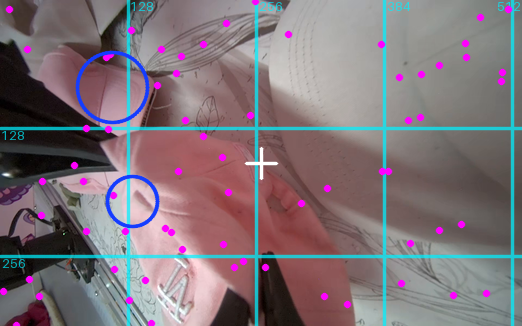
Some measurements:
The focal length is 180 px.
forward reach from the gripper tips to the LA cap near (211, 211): 0.005m
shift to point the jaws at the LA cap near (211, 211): left 0.022m, then up 0.028m
